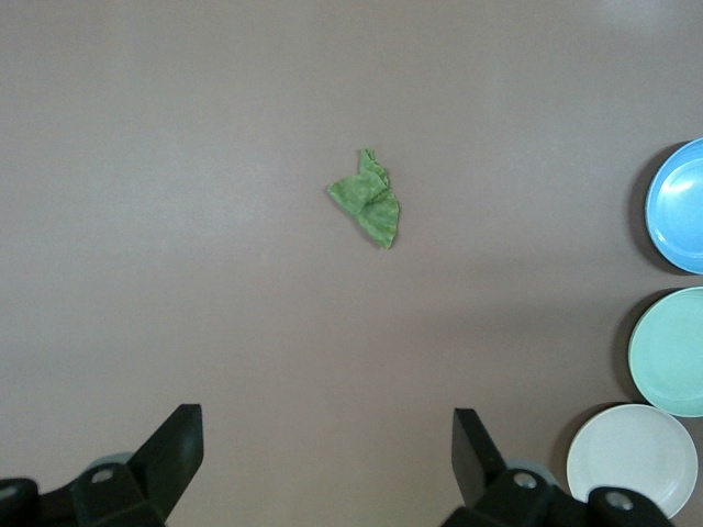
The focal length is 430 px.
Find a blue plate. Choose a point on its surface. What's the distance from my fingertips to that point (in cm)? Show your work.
Where the fingertips would meet: at (328, 429), depth ≈ 16.4 cm
Blue plate: at (674, 198), depth ≈ 61.3 cm
Ahead = object depth − fingertip depth = 61.3 − 16.4 = 44.9 cm
Right of the fingertips ≈ 47.5 cm
Down from the fingertips ≈ -16.4 cm
Total distance = √(ahead² + right² + down²) = √(44.9² + 47.5² + (-16.4)²) = 67.4 cm
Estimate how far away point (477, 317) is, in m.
0.64
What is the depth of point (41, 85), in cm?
59.7
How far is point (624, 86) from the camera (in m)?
0.60
